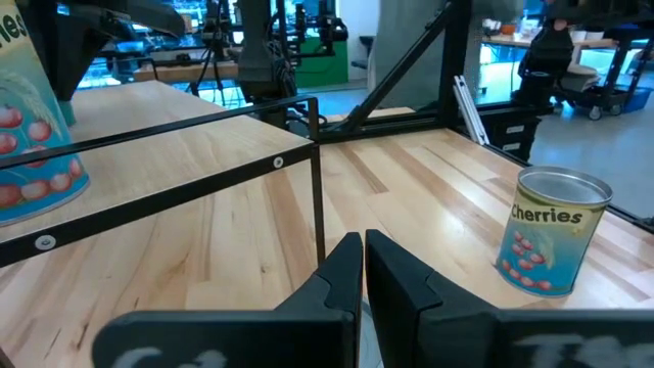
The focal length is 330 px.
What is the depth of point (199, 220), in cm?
42.4
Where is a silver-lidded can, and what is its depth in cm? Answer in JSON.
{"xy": [564, 197], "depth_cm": 26.8}
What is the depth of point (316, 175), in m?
0.258
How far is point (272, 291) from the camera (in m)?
0.312
